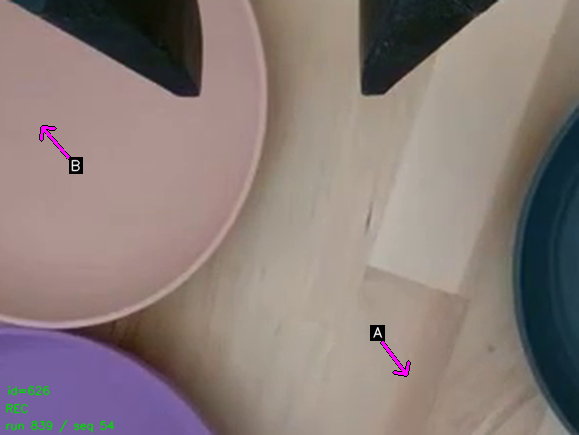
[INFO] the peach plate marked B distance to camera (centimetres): 29.6
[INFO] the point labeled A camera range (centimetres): 28.2
